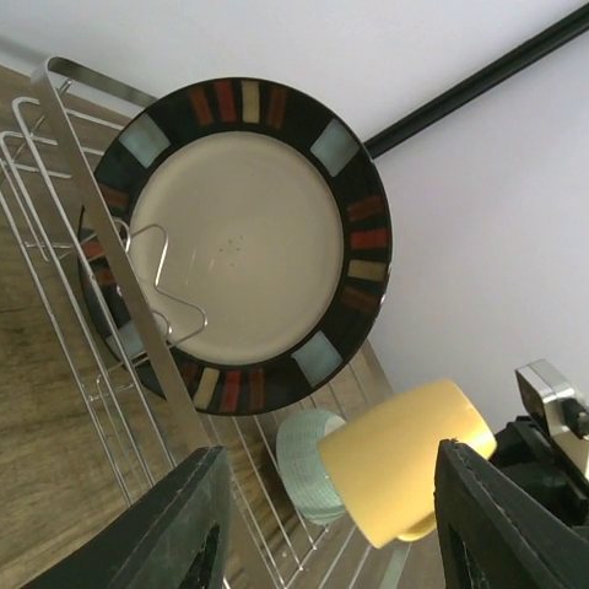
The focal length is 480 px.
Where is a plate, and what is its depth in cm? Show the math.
Location: (244, 190)
Opposite edges: (194, 85), (327, 380)
Apparent span = √((327 − 194)² + (380 − 85)²) = 324 px
Actual span ≈ 21.3 cm
Depth = focal length × actual span ÷ apparent span = 480 × 21.3 ÷ 324 = 31.6 cm
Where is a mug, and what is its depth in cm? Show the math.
Location: (378, 459)
Opposite edges: (345, 503), (484, 420)
Apparent span = √((484 − 345)² + (503 − 420)²) = 162 px
Actual span ≈ 10.4 cm
Depth = focal length × actual span ÷ apparent span = 480 × 10.4 ÷ 162 = 30.8 cm
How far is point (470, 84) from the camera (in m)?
0.806
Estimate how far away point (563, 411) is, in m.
0.324
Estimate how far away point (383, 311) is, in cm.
90.0
